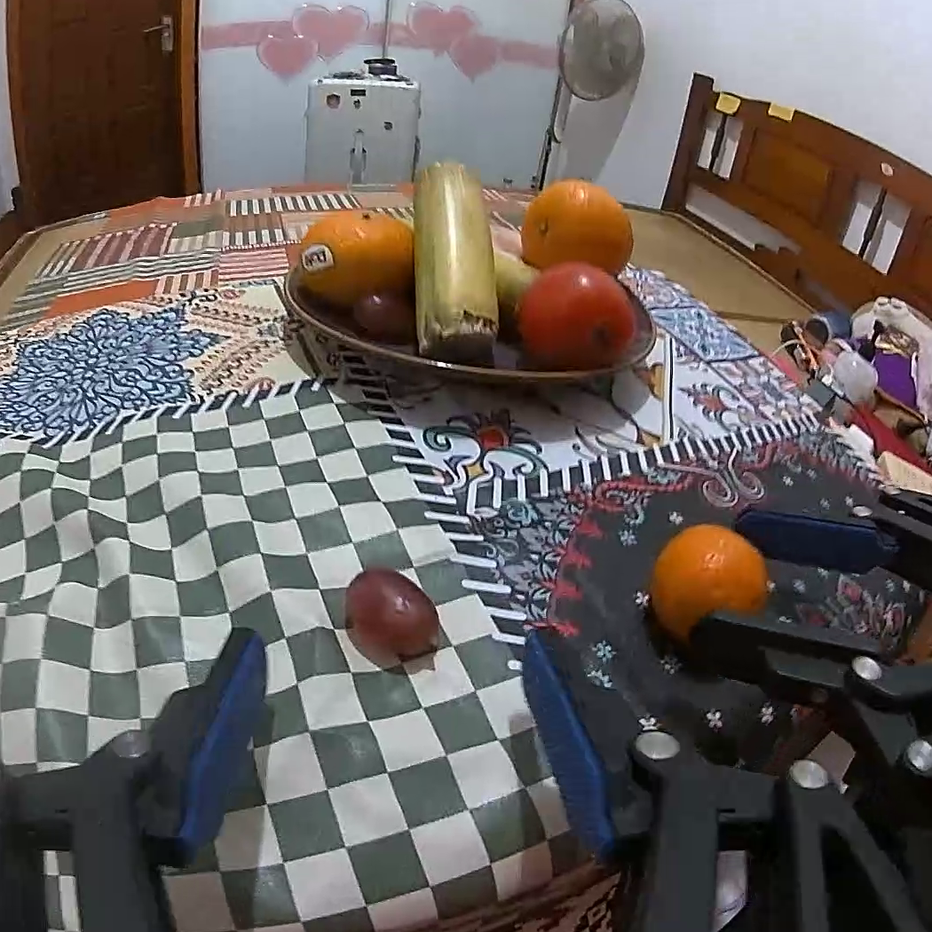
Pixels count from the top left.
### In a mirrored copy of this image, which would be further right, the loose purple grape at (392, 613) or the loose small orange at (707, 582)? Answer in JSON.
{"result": "the loose purple grape"}

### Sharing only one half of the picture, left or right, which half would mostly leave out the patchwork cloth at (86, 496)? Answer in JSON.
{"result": "right"}

